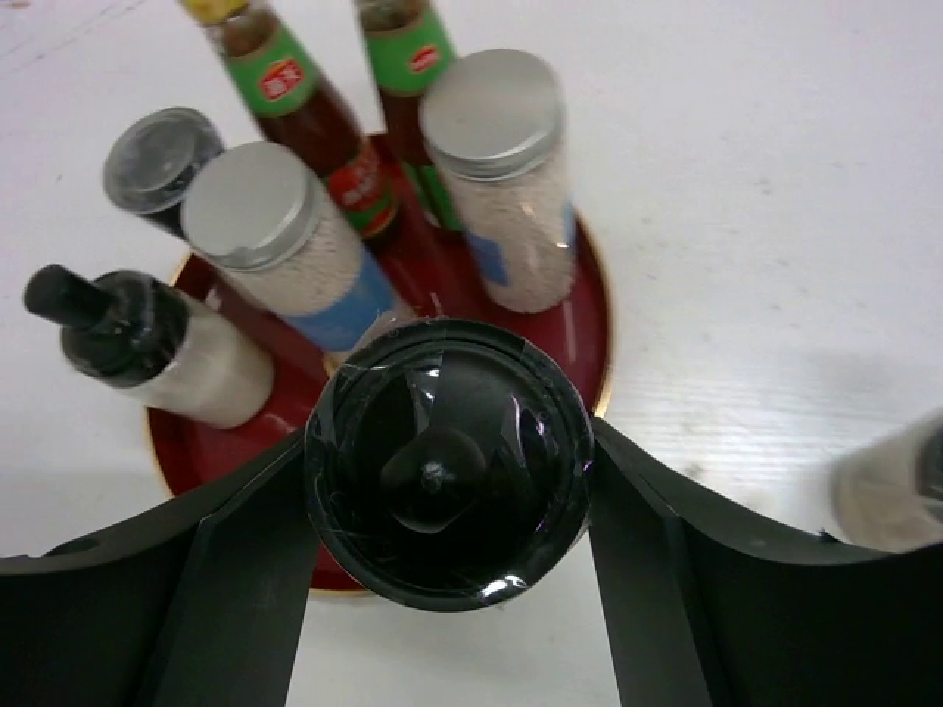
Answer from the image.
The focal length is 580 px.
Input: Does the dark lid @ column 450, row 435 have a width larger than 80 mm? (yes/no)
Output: no
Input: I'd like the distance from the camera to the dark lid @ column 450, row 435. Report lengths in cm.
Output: 11.6
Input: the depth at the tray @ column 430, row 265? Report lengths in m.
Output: 0.388
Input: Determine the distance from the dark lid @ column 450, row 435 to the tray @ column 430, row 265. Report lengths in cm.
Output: 28.4
